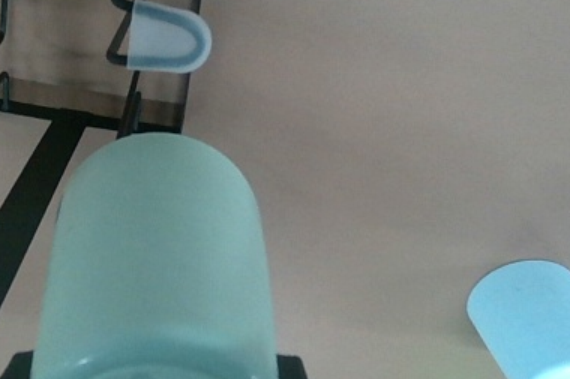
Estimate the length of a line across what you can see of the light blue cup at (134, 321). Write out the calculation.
Actual span ≈ 5.6 cm
Edges: (42, 308), (274, 341)
Span in pixels = sqrt((274 - 42)^2 + (341 - 308)^2) = 234 px
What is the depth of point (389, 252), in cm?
40.2
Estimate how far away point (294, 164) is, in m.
0.368
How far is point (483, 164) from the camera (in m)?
0.360
